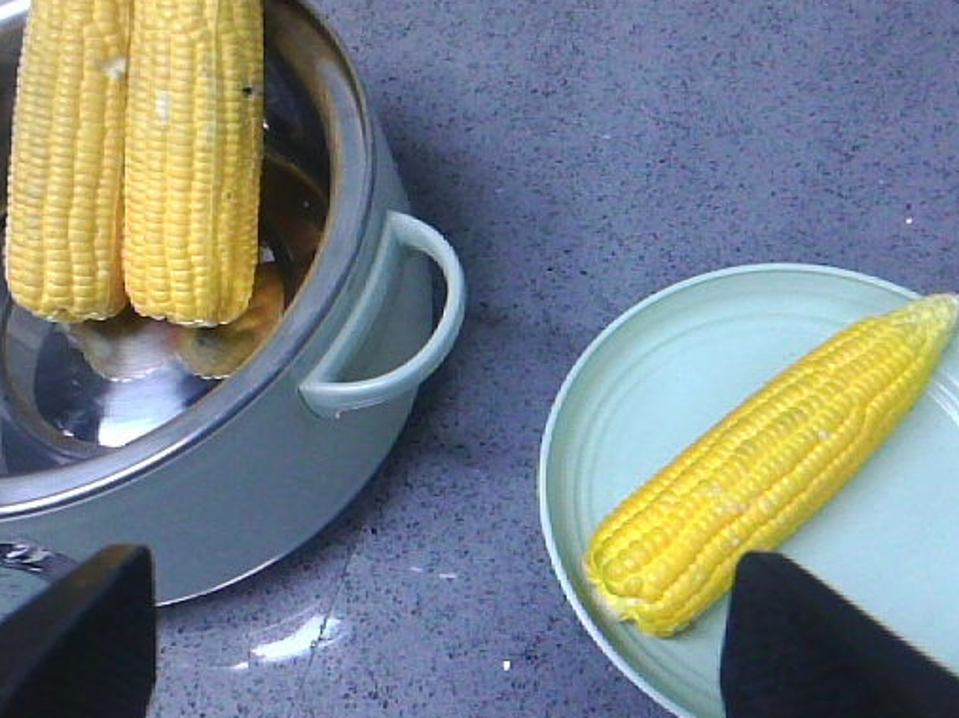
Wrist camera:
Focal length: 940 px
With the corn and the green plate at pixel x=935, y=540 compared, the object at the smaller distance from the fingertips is the corn.
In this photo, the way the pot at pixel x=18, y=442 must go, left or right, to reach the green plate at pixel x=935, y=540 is right.
